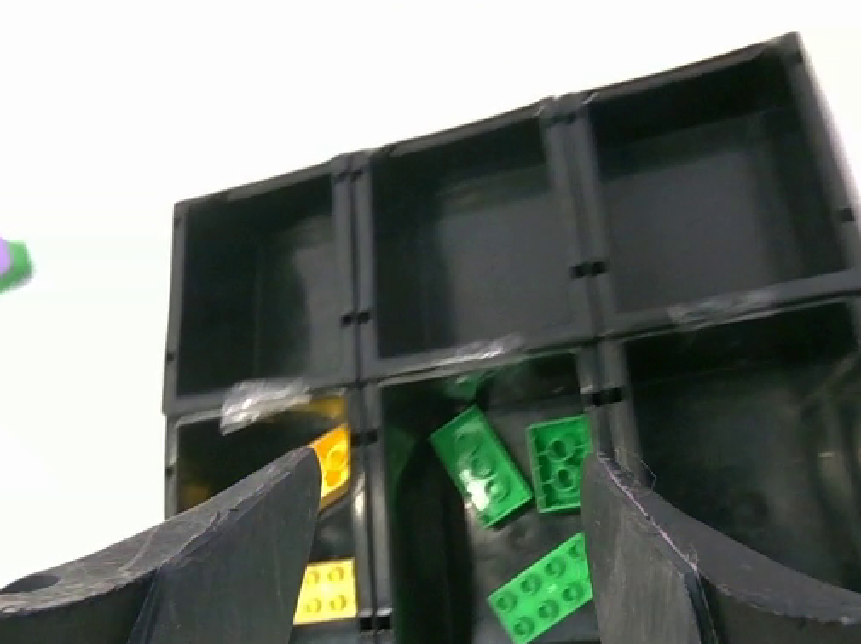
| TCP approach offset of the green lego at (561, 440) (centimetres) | 12.7 |
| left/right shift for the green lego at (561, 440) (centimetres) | right: 5.3 |
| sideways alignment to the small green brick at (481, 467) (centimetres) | right: 1.0 |
